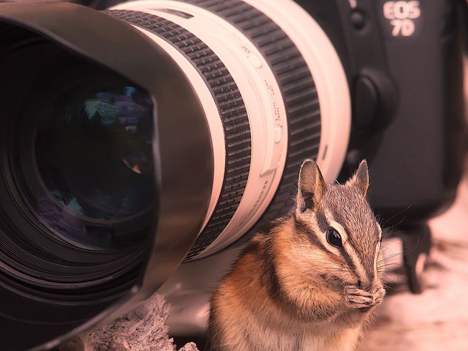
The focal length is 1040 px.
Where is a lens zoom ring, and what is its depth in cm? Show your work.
Position in the image: (224, 108)
Opposite edges: (176, 24), (234, 213)
Apparent size = sqrt((234 - 176)^2 + (213 - 24)^2) = 198 px
Actual size: about 6.7 cm
Depth = focal length * actual size / apparent size = 1040 * 6.7 / 198 = 35.2 cm
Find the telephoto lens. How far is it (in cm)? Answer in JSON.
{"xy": [76, 156], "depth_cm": 35.0}
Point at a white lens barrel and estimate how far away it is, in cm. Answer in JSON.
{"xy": [251, 90], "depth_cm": 36.4}
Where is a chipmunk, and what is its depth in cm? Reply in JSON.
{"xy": [305, 291], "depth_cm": 36.7}
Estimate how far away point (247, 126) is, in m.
0.355
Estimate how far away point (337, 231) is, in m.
0.353
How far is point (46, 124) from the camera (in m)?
0.347
